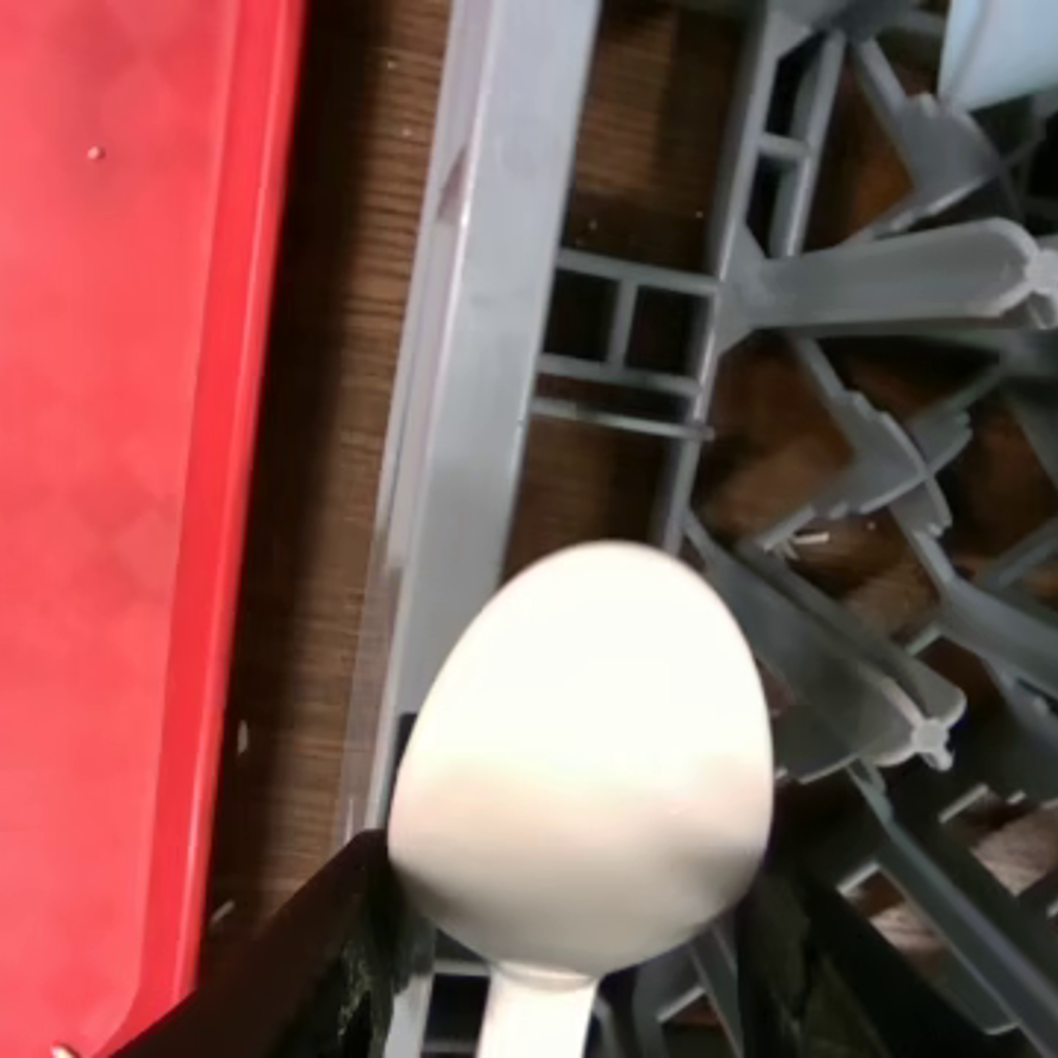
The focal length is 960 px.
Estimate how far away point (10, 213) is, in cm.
16.6
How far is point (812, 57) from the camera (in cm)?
16.4
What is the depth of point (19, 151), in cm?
16.4
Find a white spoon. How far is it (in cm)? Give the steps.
Location: (580, 827)
Endpoints: (438, 922), (736, 630)
Apparent size = sqrt((736 - 438)^2 + (922 - 630)^2) = 417 px
Physical size ≈ 3.9 cm
Distance from the camera = focal length * physical size / apparent size = 960 * 3.9 / 417 = 9.0 cm
